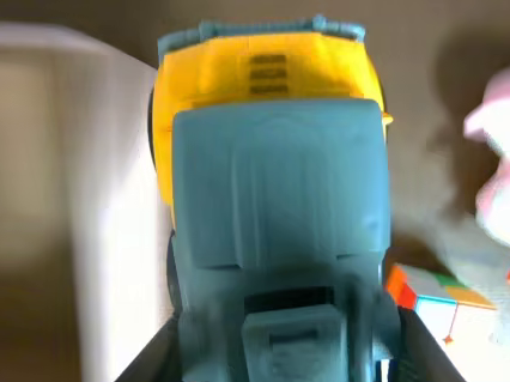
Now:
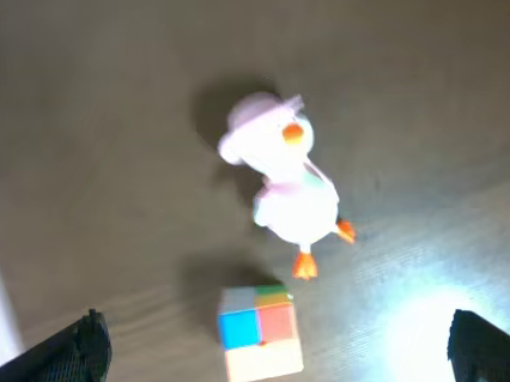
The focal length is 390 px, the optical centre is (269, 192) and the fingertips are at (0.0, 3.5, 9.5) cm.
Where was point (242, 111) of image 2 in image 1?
out of view
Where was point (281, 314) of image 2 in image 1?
[479, 316]
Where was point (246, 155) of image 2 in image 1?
[497, 128]
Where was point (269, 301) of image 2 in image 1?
[467, 297]
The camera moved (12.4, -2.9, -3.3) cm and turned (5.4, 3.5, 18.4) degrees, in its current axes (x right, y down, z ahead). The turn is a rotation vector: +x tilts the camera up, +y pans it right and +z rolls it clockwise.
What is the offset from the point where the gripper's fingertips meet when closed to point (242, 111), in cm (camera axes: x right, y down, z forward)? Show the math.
Same point in image 1: out of view, so can't triangulate
Depth ≈ 27.1 cm
Right of the camera = (x − centre x) × depth / focal length = (242 − 269) × 27.1 / 390 = -1.9 cm
Down from the camera = (y − centre y) × depth / focal length = (111 − 192) × 27.1 / 390 = -5.6 cm
Offset = (right, down, depth) − fingertips = (-1.9, -5.6, 27.1) − (0.0, 3.5, 9.5) = (-1.9, -9.1, 17.6) cm
If I closed now, would that point be between the fingertips? no
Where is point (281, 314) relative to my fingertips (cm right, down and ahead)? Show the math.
Same point in image 1: (479, 316)
Lens distortion: small
Without the rotation = (479, 316) rotated by (-5.4, -3.5, -18.4) degrees = (488, 283)
Shift in x = 488 − 281 = 207 px
Pixels from centre = 488 − 269 = 219 px
Depth = (focal length × move right − pixels from centre × move ahead) / shift = (390 × 12.4 − 219 × (-3.3)) / 207 = (4836 − (-722.7)) / 207 = 5558.7 / 207 = 26.9 cm
Right of the camera = (x − centre x) × depth / focal length = (281 − 269) × 26.9 / 390 = 0.8 cm
Down from the camera = (y − centre y) × depth / focal length = (314 − 192) × 26.9 / 390 = 8.4 cm
Offset = (right, down, depth) − fingertips = (0.8, 8.4, 26.9) − (0.0, 3.5, 9.5) = (0.8, 4.9, 17.4) cm
If I closed now, would that point be between the fingertips? no
